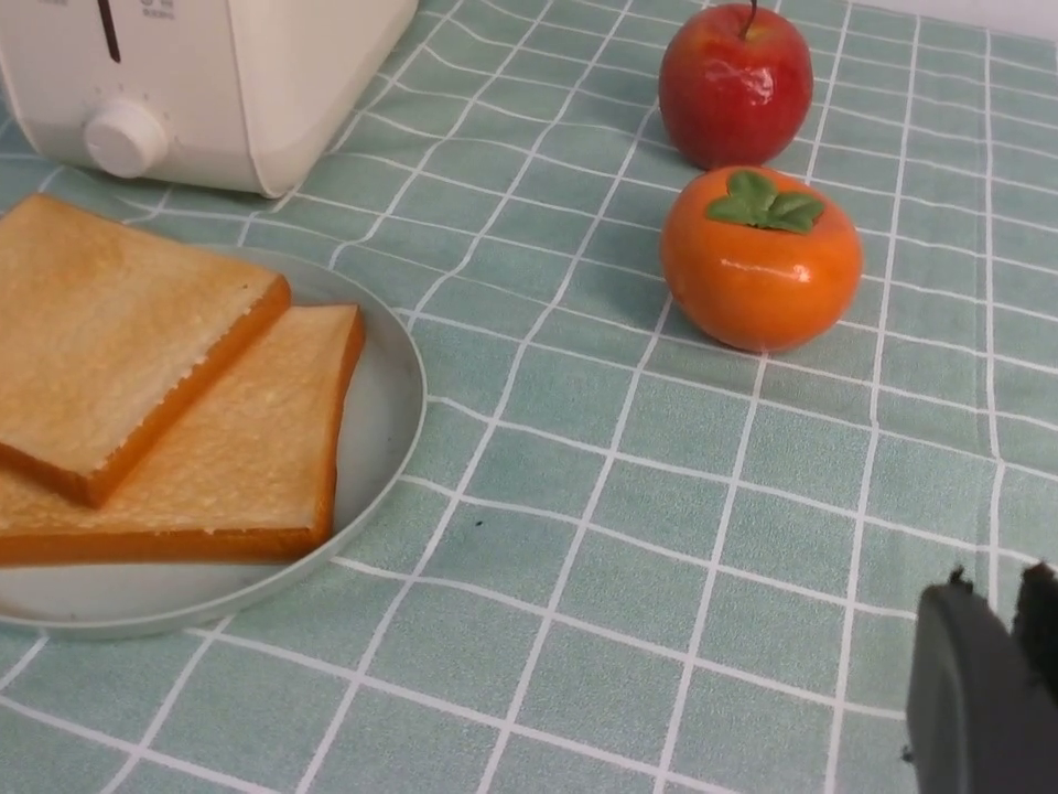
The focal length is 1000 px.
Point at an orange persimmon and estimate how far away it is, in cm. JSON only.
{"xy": [763, 251], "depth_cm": 39.7}
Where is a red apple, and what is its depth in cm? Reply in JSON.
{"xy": [738, 73], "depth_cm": 49.1}
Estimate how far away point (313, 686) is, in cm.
30.5
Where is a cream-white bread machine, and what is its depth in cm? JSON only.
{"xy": [194, 92], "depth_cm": 42.3}
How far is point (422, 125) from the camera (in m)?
0.548
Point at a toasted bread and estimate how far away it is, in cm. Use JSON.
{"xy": [57, 340], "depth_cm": 35.5}
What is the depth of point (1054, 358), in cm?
44.7
